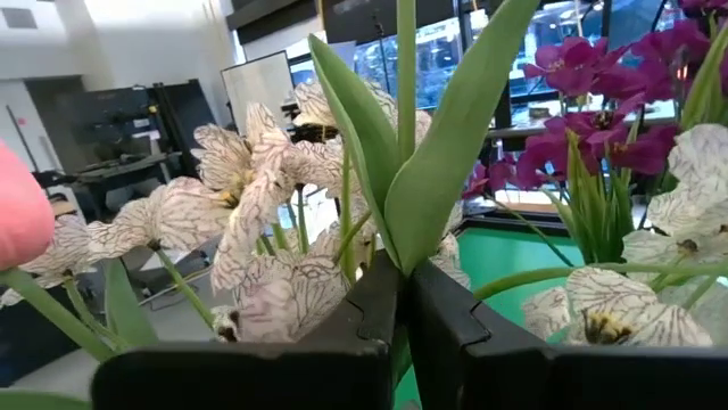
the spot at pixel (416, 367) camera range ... 0.09 metres
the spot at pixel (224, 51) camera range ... 4.56 metres
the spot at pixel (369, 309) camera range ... 0.07 metres
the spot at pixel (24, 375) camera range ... 2.03 metres
